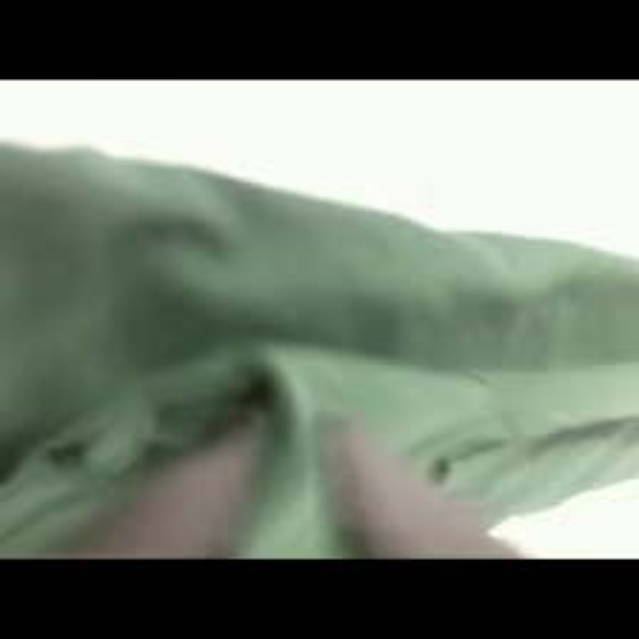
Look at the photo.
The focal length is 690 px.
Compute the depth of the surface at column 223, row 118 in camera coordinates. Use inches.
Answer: 9.0in.
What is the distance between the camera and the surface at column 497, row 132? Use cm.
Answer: 32.8cm.
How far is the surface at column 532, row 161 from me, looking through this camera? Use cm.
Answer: 35.1cm.
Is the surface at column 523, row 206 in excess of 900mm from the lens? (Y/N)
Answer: N.
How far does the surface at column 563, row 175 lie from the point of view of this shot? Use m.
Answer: 0.372m.
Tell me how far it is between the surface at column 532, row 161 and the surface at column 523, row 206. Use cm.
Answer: 2.3cm.
